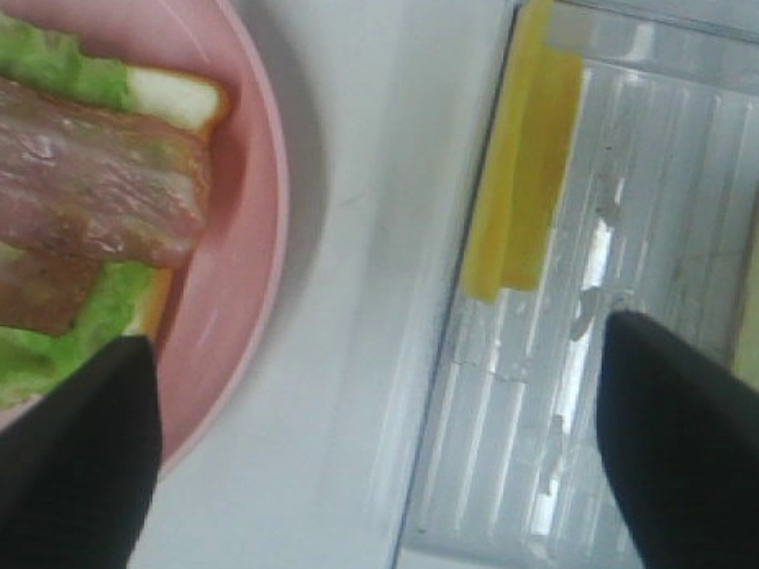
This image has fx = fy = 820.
Which direction, right or left, would the bacon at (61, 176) travel in this view if relocated to the gripper's other side?
=> right
Is less or more of the bacon found on the photo's right half than on its left half?
=> less
